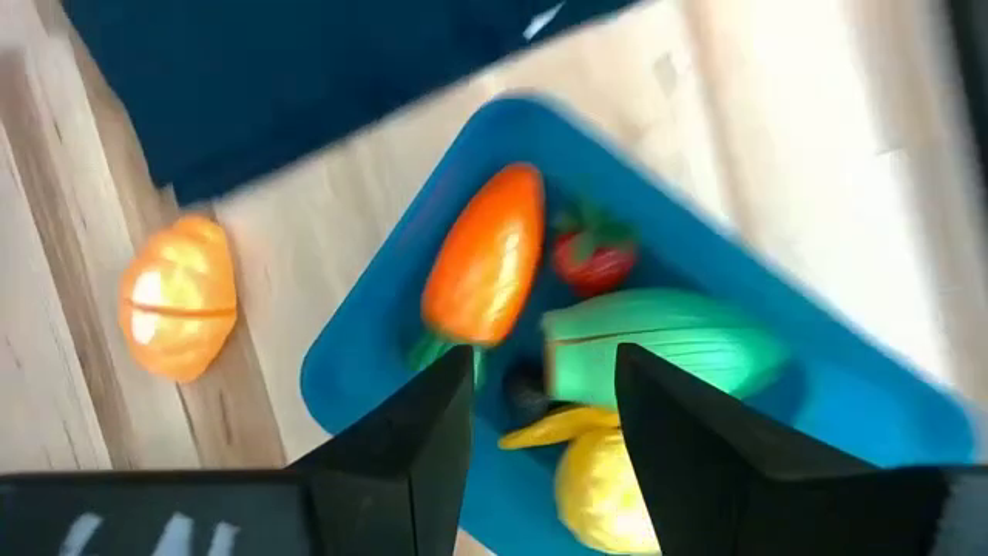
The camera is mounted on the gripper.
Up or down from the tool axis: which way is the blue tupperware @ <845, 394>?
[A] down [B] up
[A] down
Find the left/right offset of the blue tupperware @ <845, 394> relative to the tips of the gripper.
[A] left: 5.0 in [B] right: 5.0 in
[B] right: 5.0 in
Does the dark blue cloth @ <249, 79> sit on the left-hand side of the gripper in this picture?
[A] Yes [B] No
[A] Yes
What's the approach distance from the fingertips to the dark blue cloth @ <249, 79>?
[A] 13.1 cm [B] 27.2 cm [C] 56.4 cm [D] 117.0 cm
[A] 13.1 cm
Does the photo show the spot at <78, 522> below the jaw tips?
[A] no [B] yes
[B] yes
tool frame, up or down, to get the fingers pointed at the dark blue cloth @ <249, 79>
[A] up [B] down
[A] up
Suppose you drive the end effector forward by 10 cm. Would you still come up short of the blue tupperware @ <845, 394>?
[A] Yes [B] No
[B] No
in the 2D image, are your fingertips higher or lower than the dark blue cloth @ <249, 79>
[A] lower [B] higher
[A] lower
